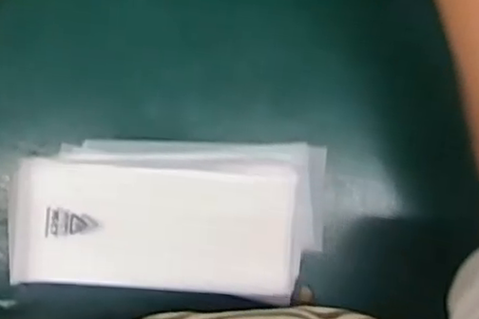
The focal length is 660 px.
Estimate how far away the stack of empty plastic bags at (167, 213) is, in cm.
41.9
